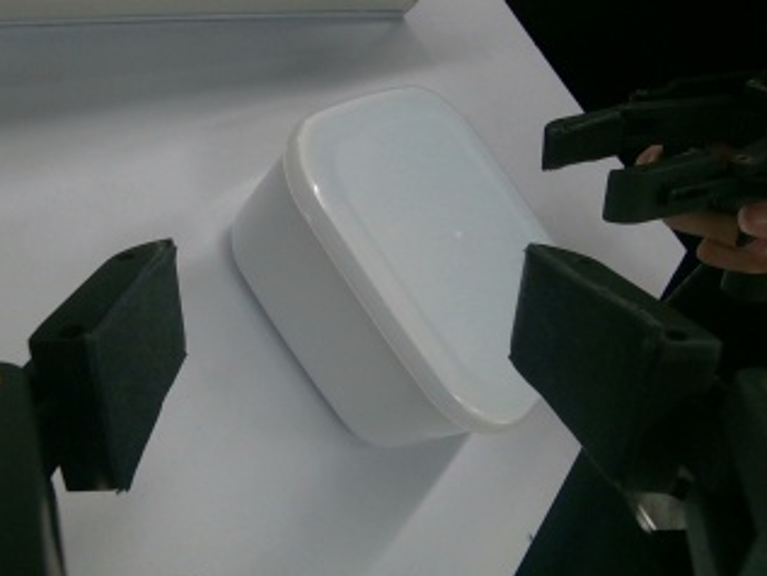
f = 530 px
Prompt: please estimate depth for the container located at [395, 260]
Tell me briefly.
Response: The container located at [395, 260] sits 16.6 centimetres from the camera.

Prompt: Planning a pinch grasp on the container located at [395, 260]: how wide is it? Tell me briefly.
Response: The real width of the container located at [395, 260] is roughly 11.6 centimetres.

